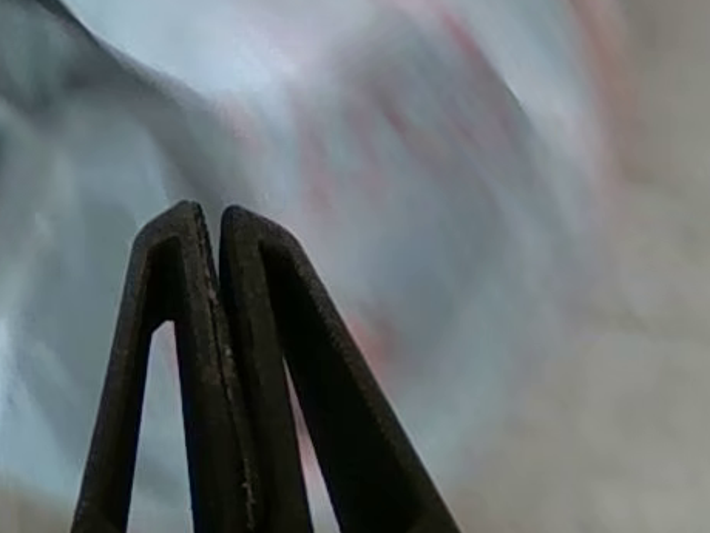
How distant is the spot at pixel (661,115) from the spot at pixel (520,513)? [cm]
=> The distance is about 25.6 cm.
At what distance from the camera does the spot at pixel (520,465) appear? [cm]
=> Close to 62.9 cm.
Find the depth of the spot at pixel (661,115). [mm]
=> It's roughly 528 mm from the lens.
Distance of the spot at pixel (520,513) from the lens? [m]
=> I'd estimate 0.643 m.
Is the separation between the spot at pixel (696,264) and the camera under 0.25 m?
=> no
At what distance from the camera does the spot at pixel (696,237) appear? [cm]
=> The camera is 54.7 cm from the spot at pixel (696,237).
